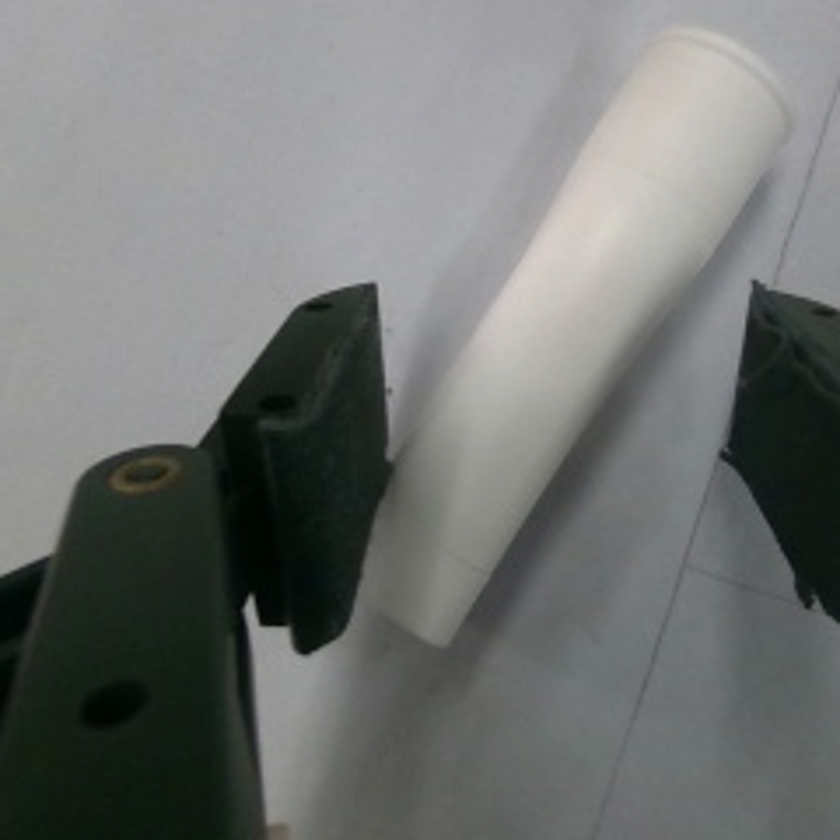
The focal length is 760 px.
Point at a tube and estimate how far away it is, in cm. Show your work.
Position in the image: (684, 145)
Opposite edges: (384, 609), (744, 50)
Apparent size = √((744 − 384)² + (609 − 50)²) = 665 px
Physical size ≈ 8.8 cm
Depth = focal length × physical size / apparent size = 760 × 8.8 / 665 = 10.1 cm
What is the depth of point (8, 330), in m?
0.12
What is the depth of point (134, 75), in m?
0.12
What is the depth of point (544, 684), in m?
0.12
